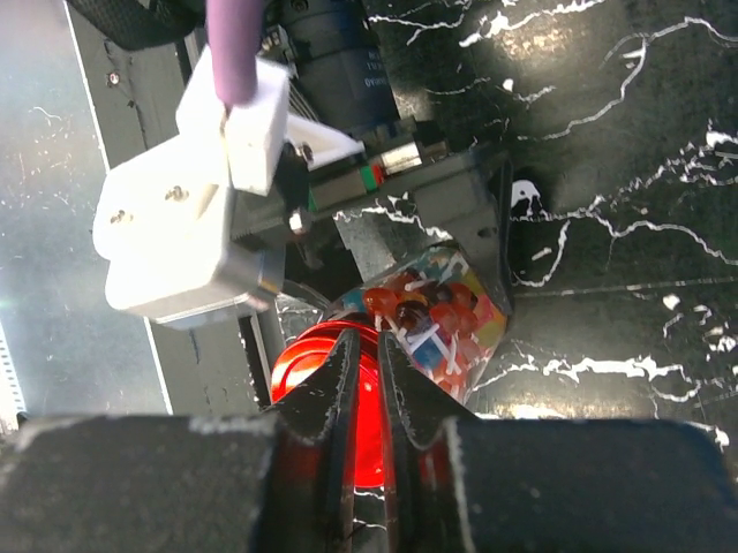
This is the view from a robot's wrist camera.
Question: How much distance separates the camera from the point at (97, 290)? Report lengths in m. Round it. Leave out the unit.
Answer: 0.47

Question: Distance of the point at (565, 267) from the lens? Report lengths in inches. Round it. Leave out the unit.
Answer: 9

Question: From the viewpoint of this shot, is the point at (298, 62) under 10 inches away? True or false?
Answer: true

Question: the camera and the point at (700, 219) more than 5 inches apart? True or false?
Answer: true

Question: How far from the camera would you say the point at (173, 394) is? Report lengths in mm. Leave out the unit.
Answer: 438

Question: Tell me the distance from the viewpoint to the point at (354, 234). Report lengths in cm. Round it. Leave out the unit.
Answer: 30

